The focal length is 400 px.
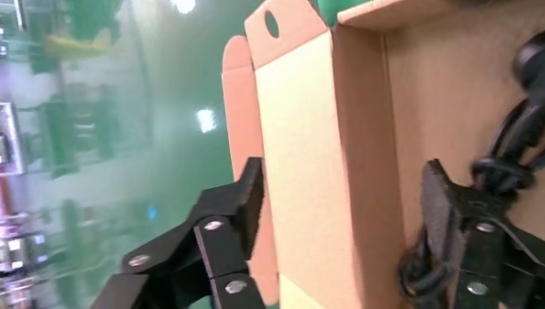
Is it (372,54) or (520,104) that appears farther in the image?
(372,54)

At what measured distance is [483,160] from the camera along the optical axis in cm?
22.1

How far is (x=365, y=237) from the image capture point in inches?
11.22

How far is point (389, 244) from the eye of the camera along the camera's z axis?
0.963ft

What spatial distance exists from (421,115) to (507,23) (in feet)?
0.262

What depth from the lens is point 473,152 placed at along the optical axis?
24.9 cm

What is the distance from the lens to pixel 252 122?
0.425 m

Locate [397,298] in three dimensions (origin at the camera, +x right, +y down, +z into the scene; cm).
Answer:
(9.7, 11.2, 29.6)

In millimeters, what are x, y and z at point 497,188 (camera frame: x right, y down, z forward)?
(133, 20, 220)

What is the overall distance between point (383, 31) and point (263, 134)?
168 millimetres

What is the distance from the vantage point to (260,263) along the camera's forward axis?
446 millimetres

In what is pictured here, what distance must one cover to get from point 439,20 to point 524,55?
0.068 metres

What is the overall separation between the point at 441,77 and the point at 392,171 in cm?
7.8

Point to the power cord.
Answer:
(526,137)

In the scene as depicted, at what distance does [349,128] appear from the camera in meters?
0.281

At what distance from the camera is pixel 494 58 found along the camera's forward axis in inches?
9.09
